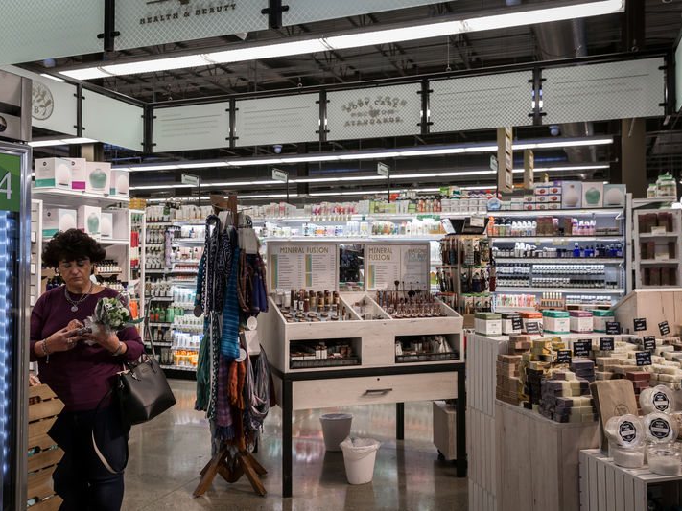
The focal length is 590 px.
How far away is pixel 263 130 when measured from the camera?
6890 mm

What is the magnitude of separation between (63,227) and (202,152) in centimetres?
1548

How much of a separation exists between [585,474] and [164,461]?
12.2ft

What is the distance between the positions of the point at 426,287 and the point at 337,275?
886 mm

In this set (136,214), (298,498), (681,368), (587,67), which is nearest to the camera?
(681,368)

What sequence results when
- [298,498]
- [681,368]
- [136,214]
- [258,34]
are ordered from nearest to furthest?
1. [681,368]
2. [298,498]
3. [136,214]
4. [258,34]

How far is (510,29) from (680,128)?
9.30m

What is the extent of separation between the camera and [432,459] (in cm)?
536

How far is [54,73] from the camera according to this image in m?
5.97

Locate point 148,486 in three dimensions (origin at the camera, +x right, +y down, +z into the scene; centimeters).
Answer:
(-155, 186, 469)

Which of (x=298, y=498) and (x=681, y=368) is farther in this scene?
(x=298, y=498)

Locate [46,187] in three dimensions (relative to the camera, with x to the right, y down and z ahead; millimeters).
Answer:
(-3195, -739, 6305)

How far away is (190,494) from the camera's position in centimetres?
456

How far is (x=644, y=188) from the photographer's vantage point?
33.2 ft

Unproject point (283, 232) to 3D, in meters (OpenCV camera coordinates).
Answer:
(-1.05, -0.42, 10.64)

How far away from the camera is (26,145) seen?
236 cm

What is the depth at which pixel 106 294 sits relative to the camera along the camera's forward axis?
305 centimetres

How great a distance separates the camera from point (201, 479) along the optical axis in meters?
4.62

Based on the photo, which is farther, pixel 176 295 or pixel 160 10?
pixel 176 295

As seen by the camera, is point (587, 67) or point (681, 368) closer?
point (681, 368)

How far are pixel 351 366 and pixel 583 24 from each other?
6.14m

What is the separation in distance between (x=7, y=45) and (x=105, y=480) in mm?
4126

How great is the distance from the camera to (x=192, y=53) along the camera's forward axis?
5018 mm
